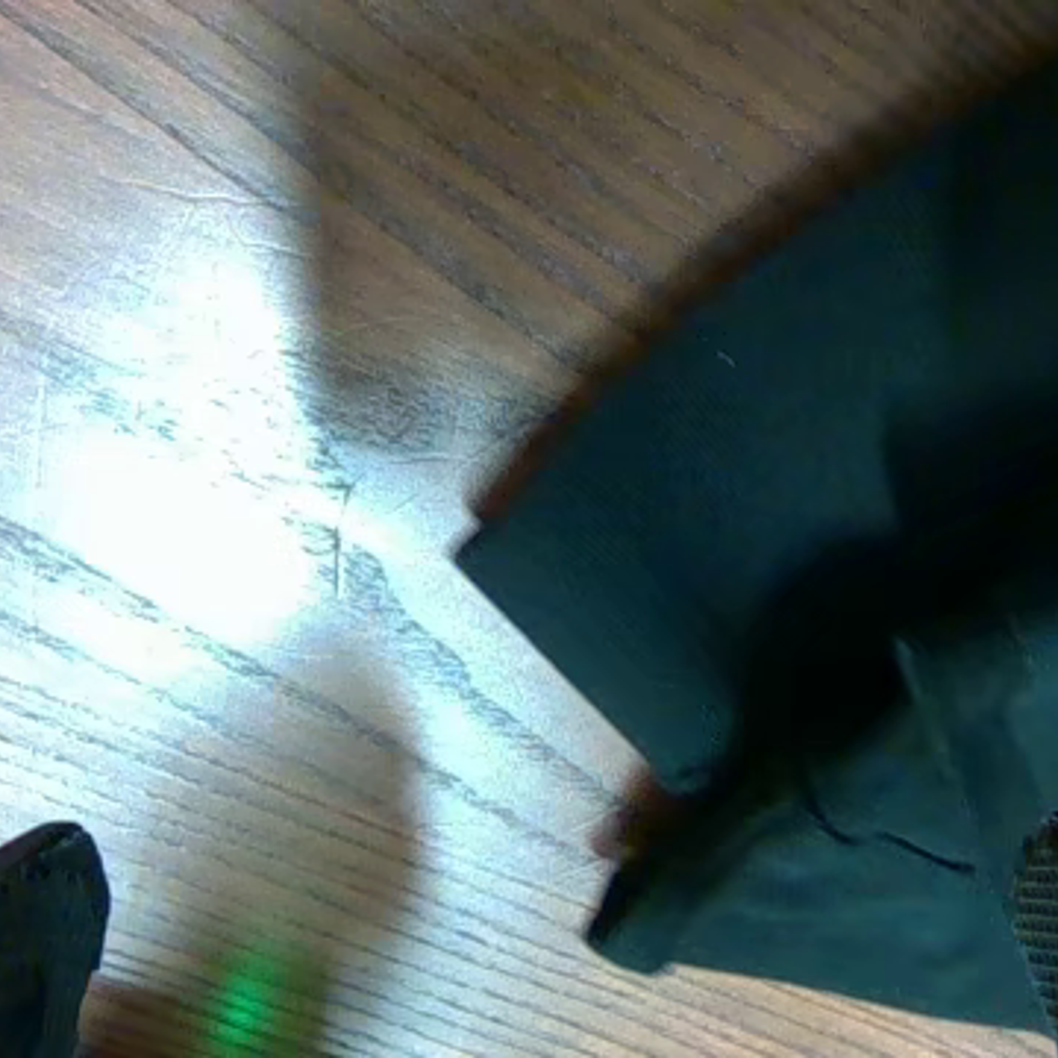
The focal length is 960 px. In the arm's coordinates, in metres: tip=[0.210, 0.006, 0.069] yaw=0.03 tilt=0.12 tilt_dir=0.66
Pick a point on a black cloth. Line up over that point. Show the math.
Black cloth: pixel (1003, 533)
Spot straight below the gripper: (510, 542)
Error right in the image ≈ 0.093 m
Error up in the image ≈ 0.000 m
Image right, in the arm's axes = (cos(yaw), sin(yaw)) = (cos(0.03), sin(0.03)) = (1.000, 0.030)
Image up, in the arm's axes = (-sin(yaw), cos(yaw)) = (-0.030, 1.000)
Move = error right × image right + error up × image up = 0.093 × (1.000, 0.030) + 0.000 × (-0.030, 1.000) = (0.093, 0.003) m
New position = tip + move = (0.210, 0.006) + (0.093, 0.003) = (0.303, 0.009) m
Length of the move = √(0.093² + 0.003²) = 0.093 m
Lined up before moving (within 0.02 m)? 0.093 ≥ 0.02, so no
